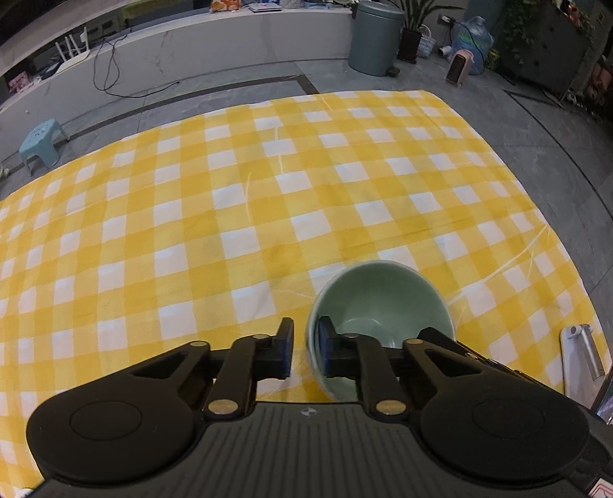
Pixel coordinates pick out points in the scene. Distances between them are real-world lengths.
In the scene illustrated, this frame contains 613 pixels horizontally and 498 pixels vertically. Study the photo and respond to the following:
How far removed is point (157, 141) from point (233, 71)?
114.9 cm

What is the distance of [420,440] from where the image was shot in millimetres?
48

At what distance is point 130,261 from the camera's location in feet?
0.715

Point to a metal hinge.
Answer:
(582, 356)

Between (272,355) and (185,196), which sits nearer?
(272,355)

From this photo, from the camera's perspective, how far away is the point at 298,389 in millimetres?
181

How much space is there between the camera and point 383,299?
177mm

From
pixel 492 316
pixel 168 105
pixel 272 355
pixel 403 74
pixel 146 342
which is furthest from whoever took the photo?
pixel 403 74

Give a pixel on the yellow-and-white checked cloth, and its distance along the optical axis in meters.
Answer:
[230,215], 0.247 meters

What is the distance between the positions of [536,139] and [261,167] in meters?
1.687

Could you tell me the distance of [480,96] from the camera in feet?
4.064

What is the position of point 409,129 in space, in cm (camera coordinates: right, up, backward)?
(13.6, 16.7, -33.3)

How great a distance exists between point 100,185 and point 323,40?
1371 mm

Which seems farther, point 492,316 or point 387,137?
point 387,137

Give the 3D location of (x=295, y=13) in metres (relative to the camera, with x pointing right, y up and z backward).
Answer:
(-0.048, 1.130, -0.977)

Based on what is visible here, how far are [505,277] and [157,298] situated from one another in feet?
1.039

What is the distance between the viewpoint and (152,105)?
1001 millimetres

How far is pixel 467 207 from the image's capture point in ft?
0.896

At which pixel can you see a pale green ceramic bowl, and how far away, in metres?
[379,303], 0.178 metres

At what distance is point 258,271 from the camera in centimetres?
22.2
